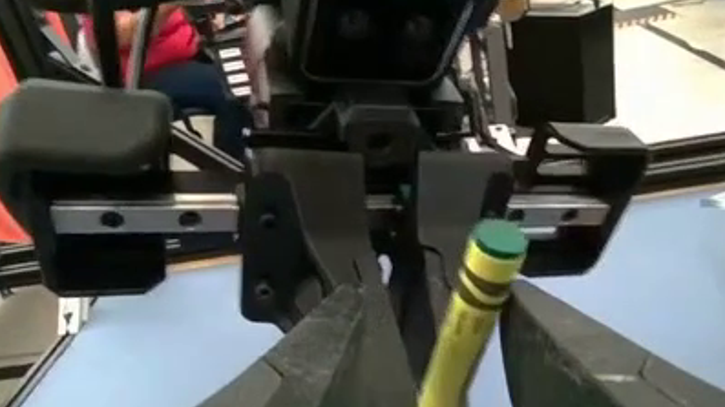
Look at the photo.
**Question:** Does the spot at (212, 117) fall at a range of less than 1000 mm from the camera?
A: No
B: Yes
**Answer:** A

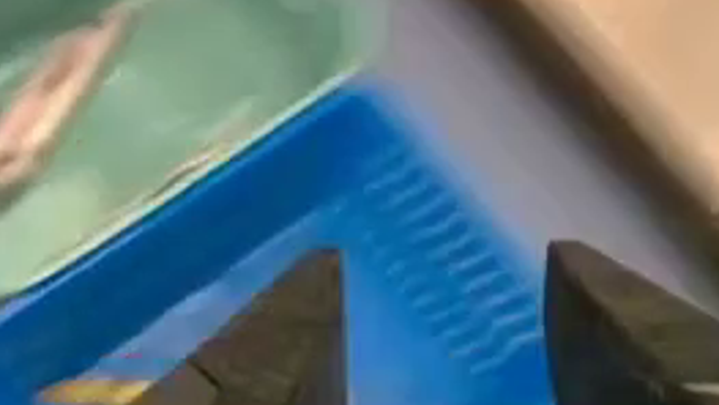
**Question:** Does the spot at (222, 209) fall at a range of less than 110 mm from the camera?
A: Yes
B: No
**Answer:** B

